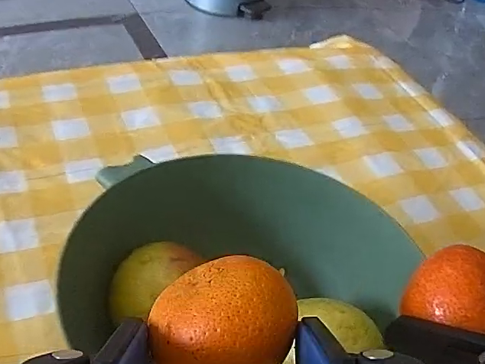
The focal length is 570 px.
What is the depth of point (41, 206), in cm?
40.0
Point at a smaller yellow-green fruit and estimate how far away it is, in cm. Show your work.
Location: (141, 277)
Endpoints: (109, 315), (179, 245)
Size in the image = √((179 - 109)² + (315 - 245)²) = 99 px
Physical size ≈ 5.5 cm
Distance from the camera = focal length · physical size / size in the image = 570 · 5.5 / 99 = 31.7 cm
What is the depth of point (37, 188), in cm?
41.4
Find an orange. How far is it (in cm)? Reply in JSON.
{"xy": [222, 325], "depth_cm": 13.9}
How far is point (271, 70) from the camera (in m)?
0.591
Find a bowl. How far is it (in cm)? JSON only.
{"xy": [337, 245], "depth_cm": 35.2}
